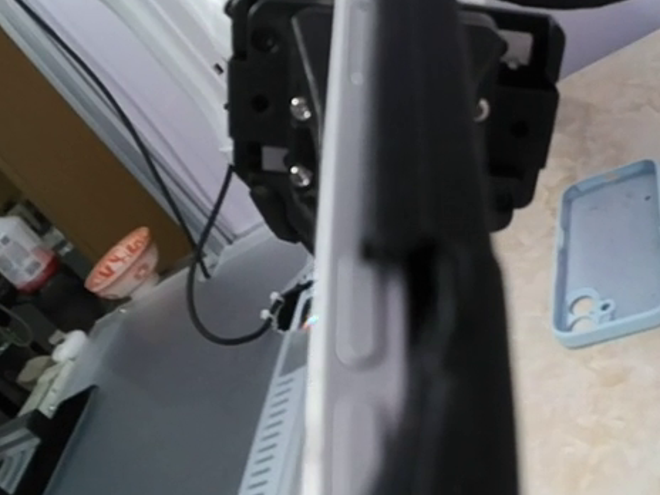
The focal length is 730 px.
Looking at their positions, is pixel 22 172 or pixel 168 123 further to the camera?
pixel 22 172

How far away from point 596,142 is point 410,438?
0.550 m

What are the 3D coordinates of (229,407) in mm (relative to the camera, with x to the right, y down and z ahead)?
(-84, 133, 597)

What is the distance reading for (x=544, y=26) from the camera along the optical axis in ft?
0.669

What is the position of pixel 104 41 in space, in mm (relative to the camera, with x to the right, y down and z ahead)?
(-249, -226, 769)

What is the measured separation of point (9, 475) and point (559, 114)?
70.5cm

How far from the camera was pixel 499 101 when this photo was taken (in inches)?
8.62

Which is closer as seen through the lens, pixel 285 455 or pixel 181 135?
pixel 285 455

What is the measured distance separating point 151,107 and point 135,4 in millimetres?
331

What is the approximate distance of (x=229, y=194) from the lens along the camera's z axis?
0.858 metres

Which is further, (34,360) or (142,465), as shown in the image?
(34,360)

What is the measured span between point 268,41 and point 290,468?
1.147 ft

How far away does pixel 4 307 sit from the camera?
3384 mm

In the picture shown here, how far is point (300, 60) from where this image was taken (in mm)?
187

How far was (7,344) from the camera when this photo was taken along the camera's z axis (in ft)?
11.666

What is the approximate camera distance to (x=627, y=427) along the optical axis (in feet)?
1.104

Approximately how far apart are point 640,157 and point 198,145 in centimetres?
50.2

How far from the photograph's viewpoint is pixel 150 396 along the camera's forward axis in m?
0.711

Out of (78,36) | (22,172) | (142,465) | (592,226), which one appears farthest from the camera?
(22,172)

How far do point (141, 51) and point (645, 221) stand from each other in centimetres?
56.0

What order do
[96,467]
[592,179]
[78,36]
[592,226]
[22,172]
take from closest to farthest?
[592,226]
[592,179]
[96,467]
[78,36]
[22,172]

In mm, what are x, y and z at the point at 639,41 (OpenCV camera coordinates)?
(287, -192, 627)

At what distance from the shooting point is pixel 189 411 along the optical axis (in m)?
0.636
